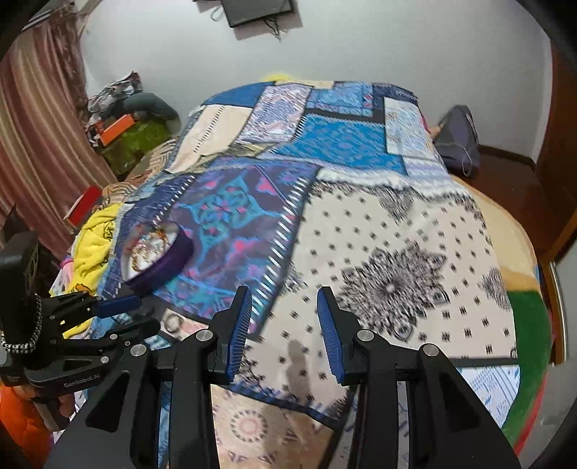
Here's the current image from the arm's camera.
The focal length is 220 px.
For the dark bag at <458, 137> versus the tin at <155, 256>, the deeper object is the dark bag.
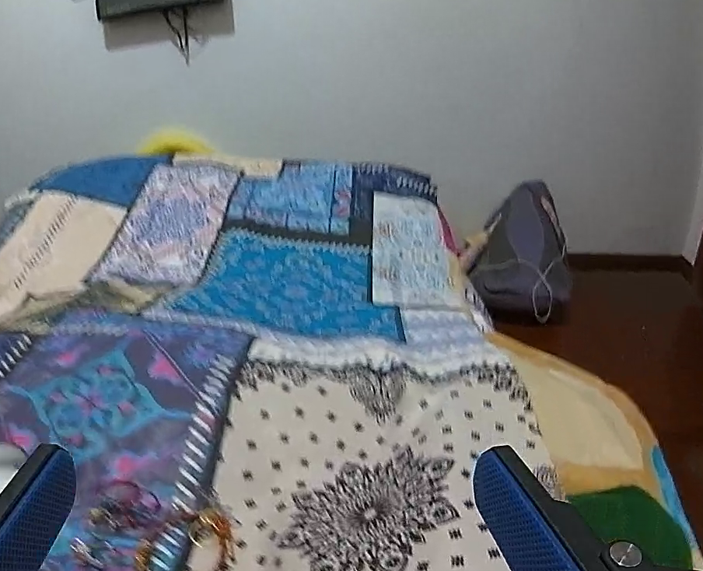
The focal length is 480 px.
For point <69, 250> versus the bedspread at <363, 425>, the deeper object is point <69, 250>.
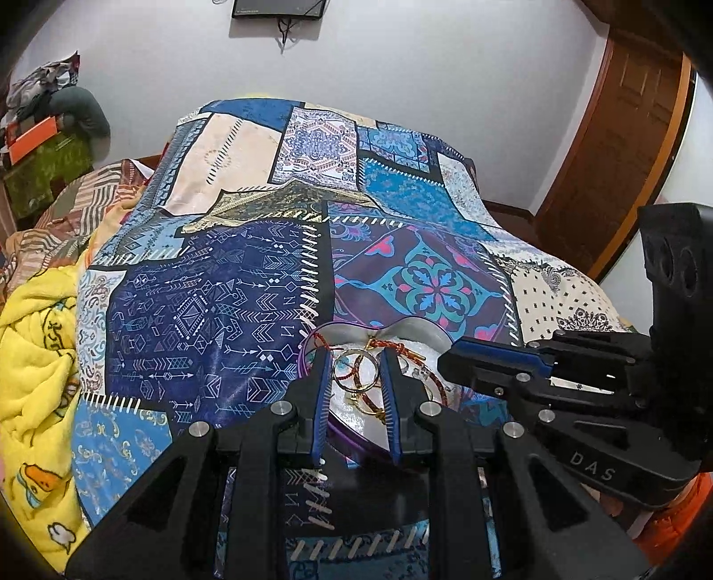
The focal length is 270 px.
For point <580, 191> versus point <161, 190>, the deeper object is point <580, 191>.
